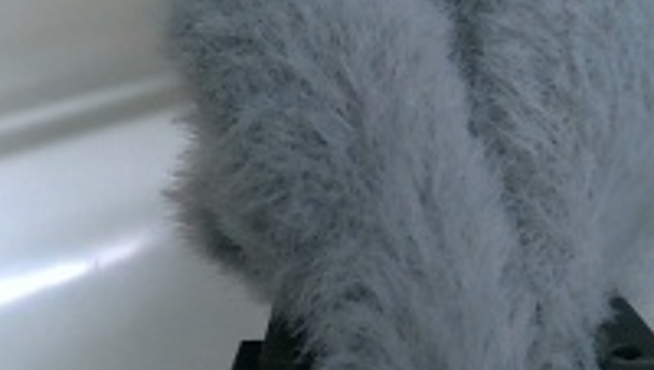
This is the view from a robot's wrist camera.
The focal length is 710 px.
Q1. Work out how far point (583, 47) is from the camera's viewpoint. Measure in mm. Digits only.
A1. 86

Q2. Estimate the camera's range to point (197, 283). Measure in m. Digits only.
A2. 0.21

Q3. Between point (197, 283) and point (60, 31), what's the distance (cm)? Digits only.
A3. 8

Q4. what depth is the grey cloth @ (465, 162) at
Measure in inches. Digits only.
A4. 3

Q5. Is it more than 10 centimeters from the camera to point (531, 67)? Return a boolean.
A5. False

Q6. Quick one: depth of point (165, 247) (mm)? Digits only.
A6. 208

